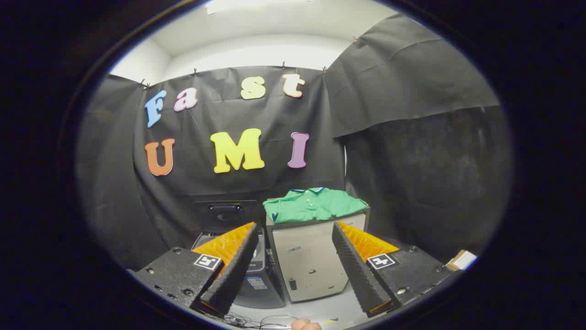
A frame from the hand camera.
Tell me which of the pale cabinet @ (311,261) and the point at (332,74) sits nearer to the lens. Answer: The pale cabinet @ (311,261)
Tell me which of the folded green shirt @ (313,205) and the point at (256,112) sits nearer to the lens. Answer: The folded green shirt @ (313,205)
Tell me which of the point at (360,110) and the point at (316,80) sits nearer to the lens. Answer: The point at (360,110)
